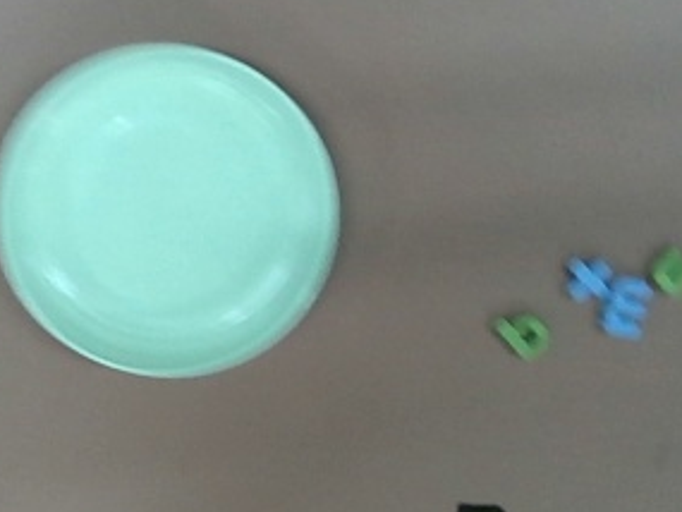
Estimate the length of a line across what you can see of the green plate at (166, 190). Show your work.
Physical span ≈ 20.2 cm
Edge pixels: (165, 44), (165, 376)
Span in pixels = 376 - 44 = 332 px
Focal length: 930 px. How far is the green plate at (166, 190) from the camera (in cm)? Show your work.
Depth = focal length * physical span / span in pixels = 930 * 20.2 / 332 = 56.6 cm
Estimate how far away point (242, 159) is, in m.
0.568
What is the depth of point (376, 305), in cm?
59.8
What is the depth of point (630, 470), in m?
0.636
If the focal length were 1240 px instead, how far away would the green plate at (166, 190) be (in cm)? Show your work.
Depth = focal length * physical span / span in pixels = 1240 * 20.2 / 332 = 75.4 cm
